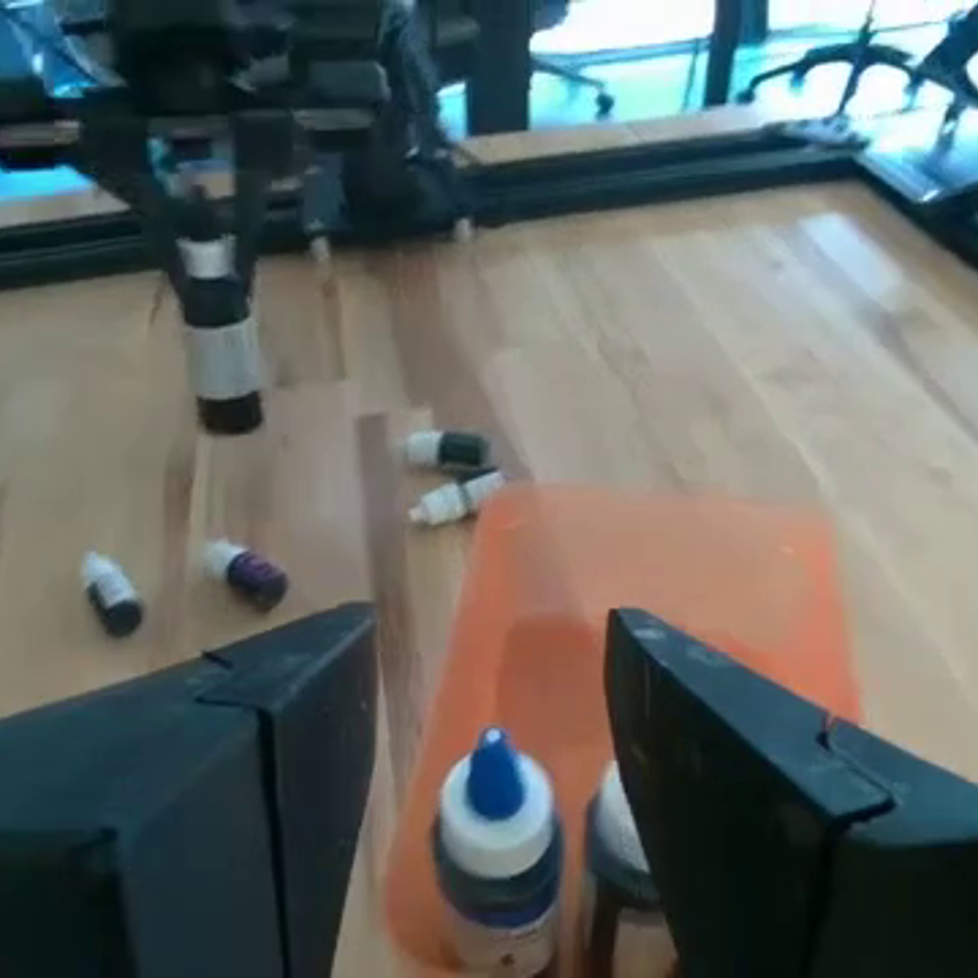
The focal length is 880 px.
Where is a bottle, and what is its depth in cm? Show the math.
Pixel: (495, 827)
Edges: (433, 853), (560, 853)
Apparent span = 560 - 433 = 127 px
Physical span ≈ 3.1 cm
Distance = focal length * physical span / apparent span = 880 * 3.1 / 127 = 21.5 cm
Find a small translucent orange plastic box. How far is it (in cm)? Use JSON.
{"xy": [585, 552], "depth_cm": 35.6}
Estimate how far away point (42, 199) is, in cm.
73.3
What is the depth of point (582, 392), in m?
0.491
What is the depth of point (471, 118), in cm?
92.7
